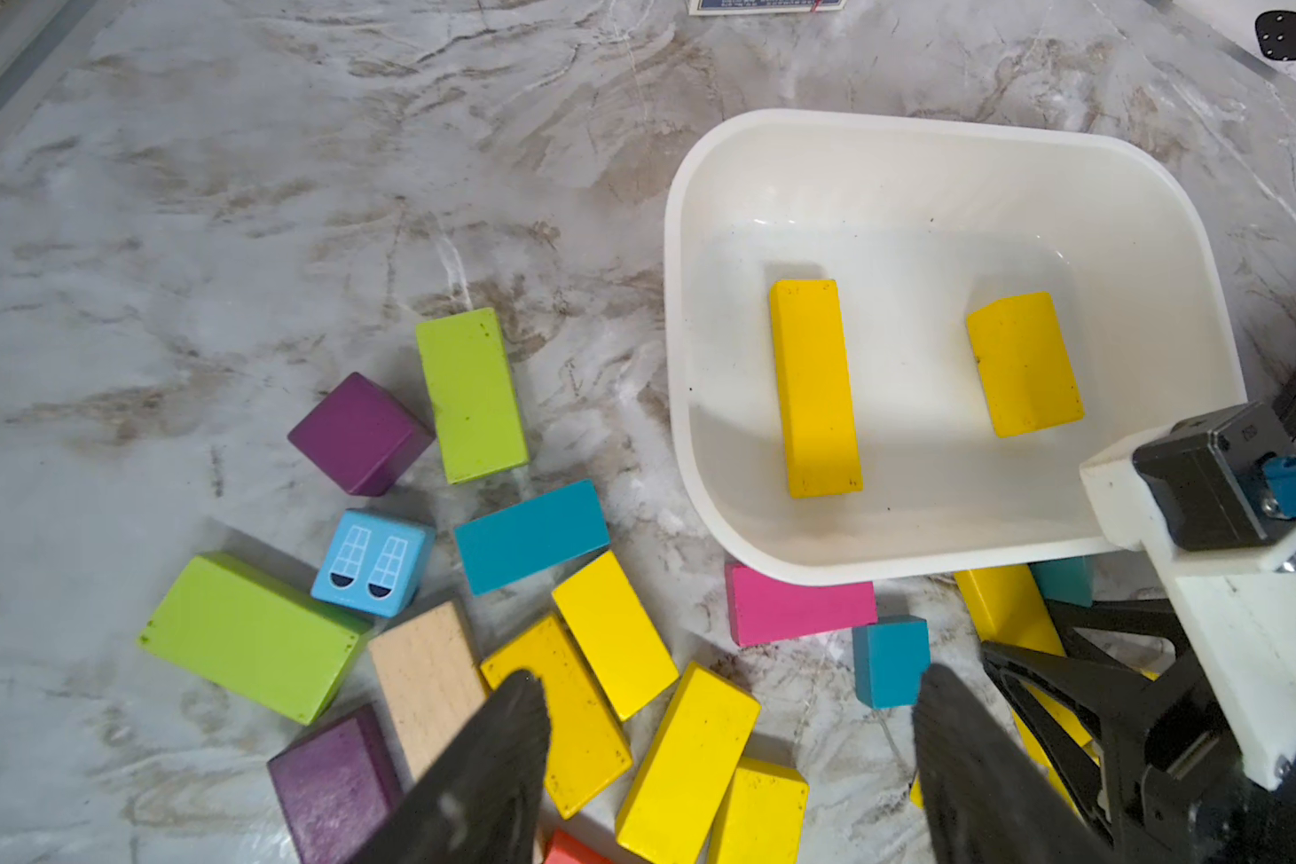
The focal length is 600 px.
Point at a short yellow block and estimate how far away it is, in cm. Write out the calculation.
Location: (609, 623)
Edge pixels: (580, 571), (651, 699)
Size in pixels = sqrt((651 - 580)**2 + (699 - 571)**2) = 146 px
Actual size ~ 5.0 cm
Depth = focal length * actual size / size in pixels = 600 * 5.0 / 146 = 20.5 cm
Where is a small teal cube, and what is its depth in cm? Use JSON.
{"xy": [373, 568], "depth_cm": 20.5}
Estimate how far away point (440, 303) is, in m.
0.244
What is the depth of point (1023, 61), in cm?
34.2
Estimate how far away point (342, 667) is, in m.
0.200
